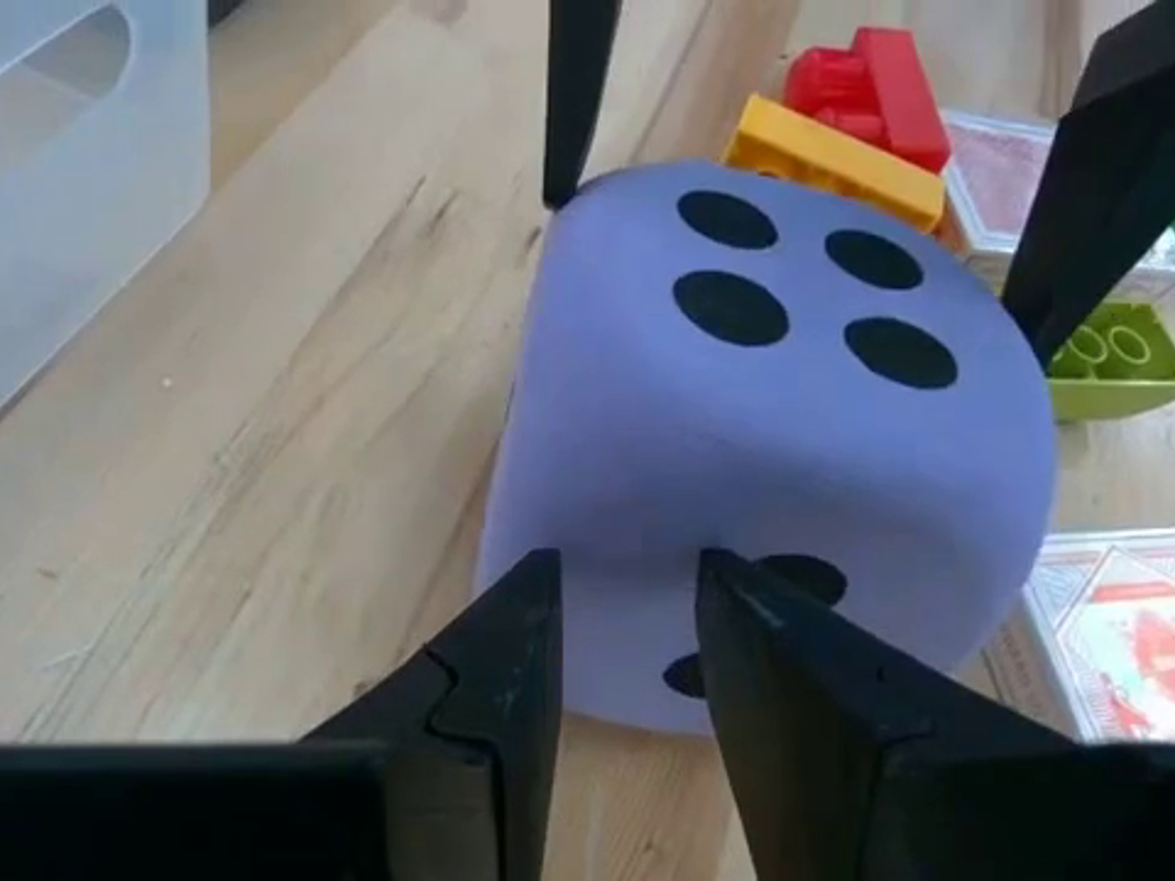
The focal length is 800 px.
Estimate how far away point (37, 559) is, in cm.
15.8
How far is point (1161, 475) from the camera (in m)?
0.240
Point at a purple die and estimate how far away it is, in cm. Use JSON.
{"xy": [777, 407], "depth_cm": 10.1}
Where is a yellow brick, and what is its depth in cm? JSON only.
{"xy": [784, 145], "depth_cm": 22.6}
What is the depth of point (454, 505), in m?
0.184
